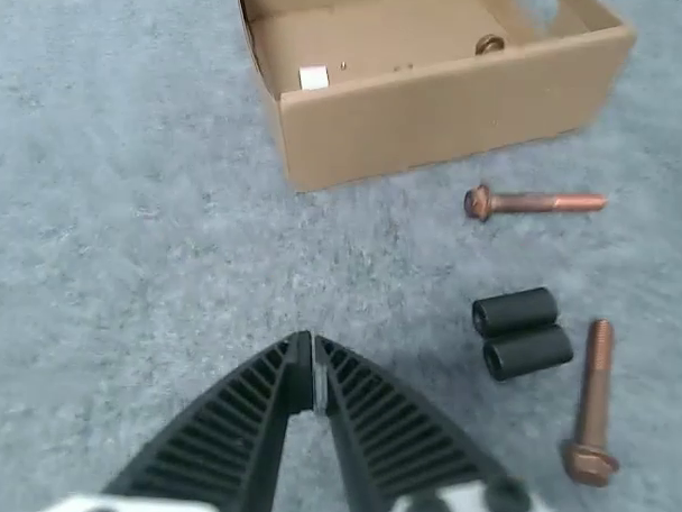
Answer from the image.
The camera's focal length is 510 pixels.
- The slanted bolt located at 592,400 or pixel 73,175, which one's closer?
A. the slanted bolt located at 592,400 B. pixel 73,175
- A
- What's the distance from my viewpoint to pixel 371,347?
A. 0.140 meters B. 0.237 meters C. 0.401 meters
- B
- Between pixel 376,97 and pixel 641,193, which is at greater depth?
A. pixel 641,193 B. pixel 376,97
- A
